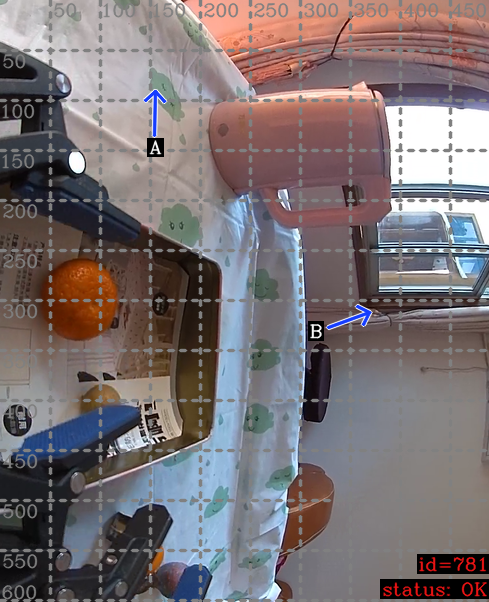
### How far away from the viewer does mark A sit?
22.8 centimetres

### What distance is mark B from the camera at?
222.2 centimetres

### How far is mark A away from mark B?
229.4 centimetres

